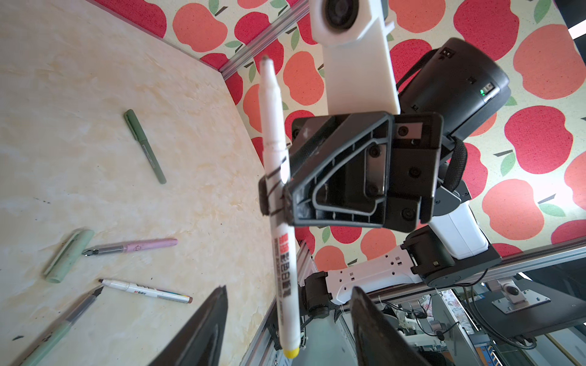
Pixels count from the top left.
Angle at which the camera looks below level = 19°
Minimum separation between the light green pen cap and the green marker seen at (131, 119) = 134 millimeters
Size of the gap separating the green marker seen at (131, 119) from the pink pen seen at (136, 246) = 97 millimeters
